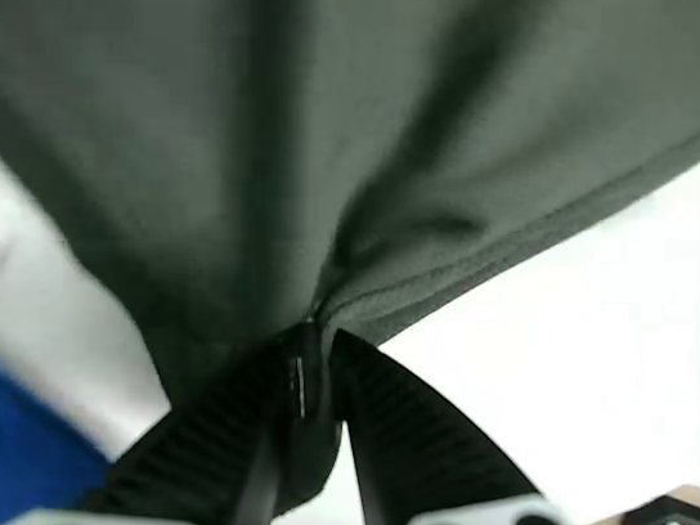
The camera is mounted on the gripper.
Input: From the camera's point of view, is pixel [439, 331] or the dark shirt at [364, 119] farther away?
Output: pixel [439, 331]
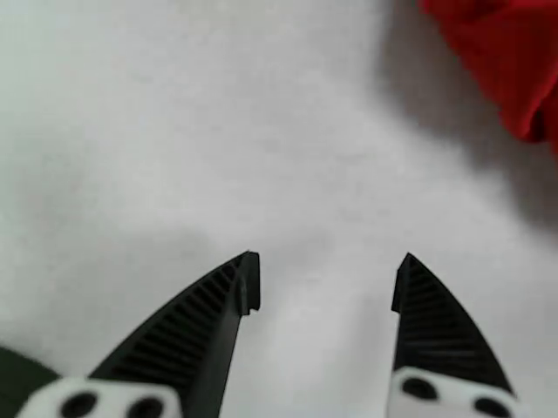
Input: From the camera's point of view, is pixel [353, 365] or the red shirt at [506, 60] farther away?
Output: pixel [353, 365]
